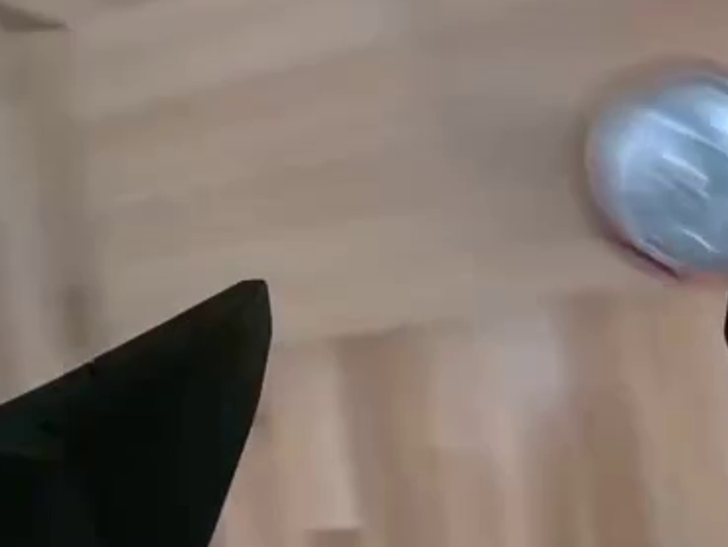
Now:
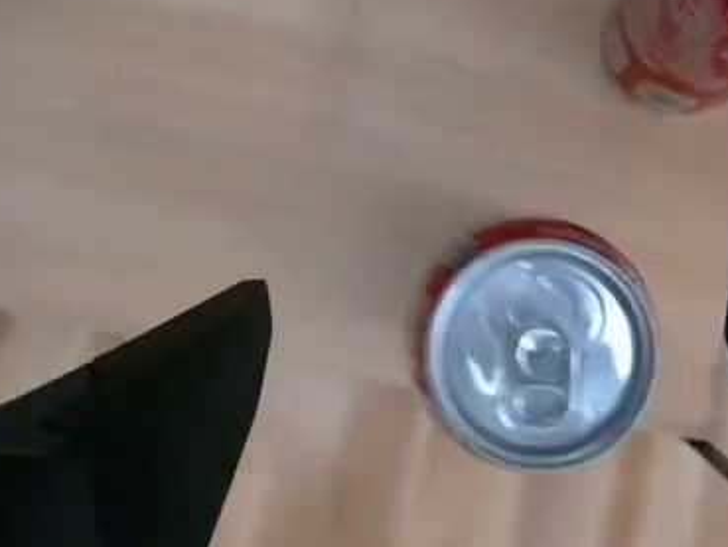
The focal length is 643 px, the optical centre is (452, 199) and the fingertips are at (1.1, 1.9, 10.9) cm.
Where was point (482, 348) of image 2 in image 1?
[666, 199]
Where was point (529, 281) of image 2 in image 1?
[678, 133]
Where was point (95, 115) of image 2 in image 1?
[274, 174]
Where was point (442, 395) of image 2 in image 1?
[653, 249]
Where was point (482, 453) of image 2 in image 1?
[703, 274]
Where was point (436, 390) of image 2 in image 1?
[645, 247]
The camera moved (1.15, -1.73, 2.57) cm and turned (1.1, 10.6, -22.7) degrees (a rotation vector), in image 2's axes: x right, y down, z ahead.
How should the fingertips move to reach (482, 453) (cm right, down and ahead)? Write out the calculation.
Same point in image 1: (703, 274)
Lens distortion: small
Corrected for the turn = (703, 274) rotated by (-1.1, -10.6, 22.7) degrees = (530, 347)
Disparity in y = 347 − 453 = -106 px
Pixels from centre = 347 − 199 = 148 px
Depth = (focal length × move down − pixels from centre × move ahead) / disparity = (643 × (-1.73) − 148 × 2.57) / (-106) = (-1112.39 − 380.36) / (-106) = -1492.75 / (-106) = 14.1 cm
Right of the camera = (x − centre x) × depth / focal length = (482 − 452) × 14.1 / 643 = 0.7 cm
Down from the camera = (y − centre y) × depth / focal length = (453 − 199) × 14.1 / 643 = 5.6 cm
From the fingertips = (right, down, depth) − fingertips = (0.7, 5.6, 14.1) − (1.1, 1.9, 10.9) = (-0.4, 3.7, 3.2) cm
If I closed now, would that point be between the fingertips? no
